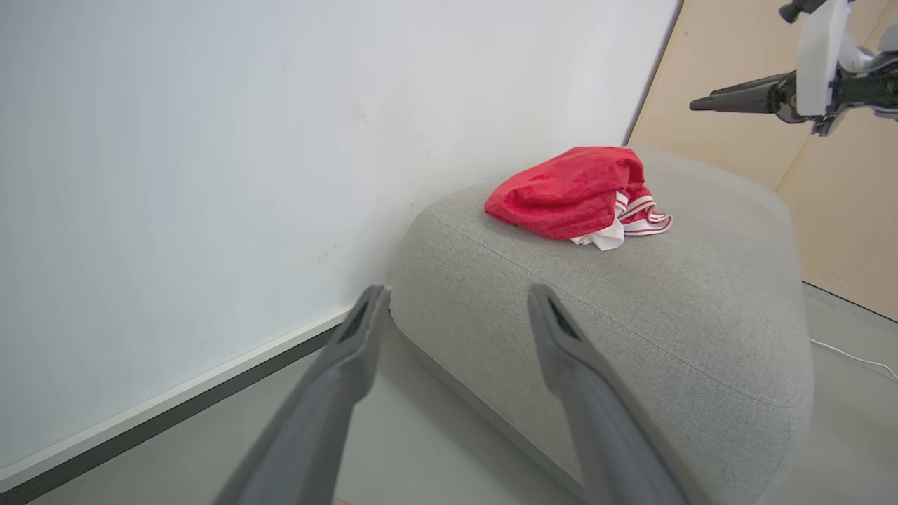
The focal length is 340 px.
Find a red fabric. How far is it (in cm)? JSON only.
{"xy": [553, 200], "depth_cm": 43.9}
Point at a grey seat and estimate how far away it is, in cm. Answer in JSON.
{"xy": [684, 300], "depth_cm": 39.0}
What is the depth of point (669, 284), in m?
0.408
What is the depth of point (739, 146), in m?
1.277
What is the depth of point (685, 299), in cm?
39.1
